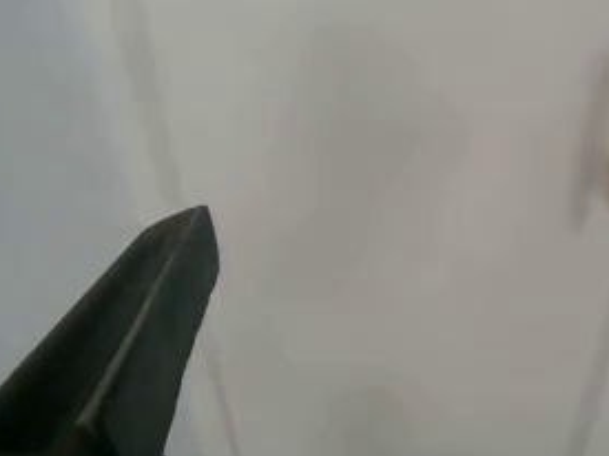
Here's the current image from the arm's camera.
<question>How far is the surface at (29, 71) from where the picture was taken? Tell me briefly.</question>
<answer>Approximately 20.8 inches.</answer>
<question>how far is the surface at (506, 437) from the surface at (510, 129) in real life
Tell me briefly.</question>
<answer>16.5 inches or so.</answer>
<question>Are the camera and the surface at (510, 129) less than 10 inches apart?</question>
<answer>No</answer>
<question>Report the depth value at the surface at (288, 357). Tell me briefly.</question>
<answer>Roughly 30.2 inches.</answer>
